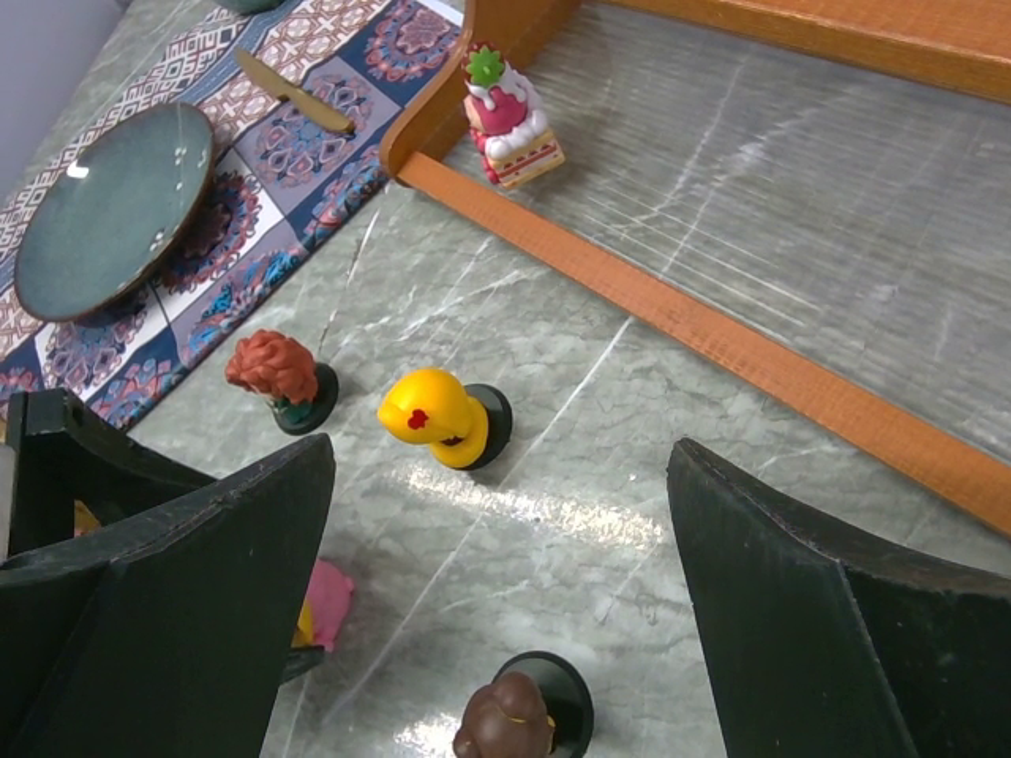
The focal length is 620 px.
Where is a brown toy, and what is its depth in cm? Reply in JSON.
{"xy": [272, 367], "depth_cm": 32.5}
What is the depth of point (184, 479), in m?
0.26
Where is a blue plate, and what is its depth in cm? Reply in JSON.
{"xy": [124, 201], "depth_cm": 53.1}
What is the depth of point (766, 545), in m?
0.09
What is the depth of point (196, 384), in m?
0.42
